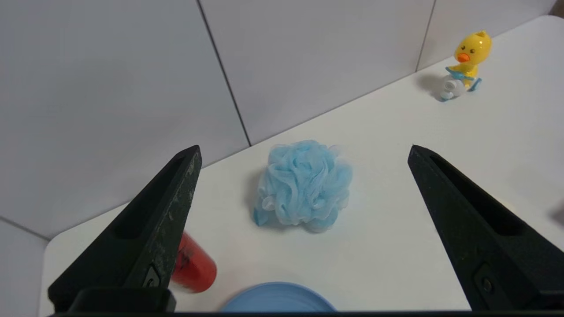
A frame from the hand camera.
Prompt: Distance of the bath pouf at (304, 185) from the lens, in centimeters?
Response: 39

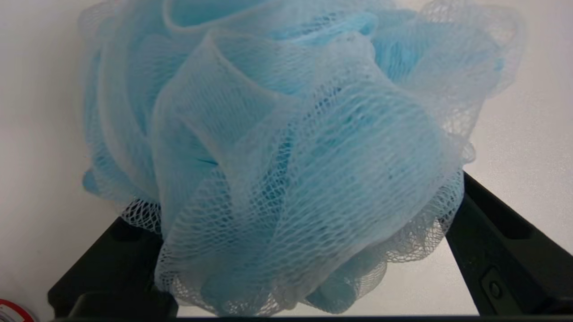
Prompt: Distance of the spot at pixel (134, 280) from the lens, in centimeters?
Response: 7

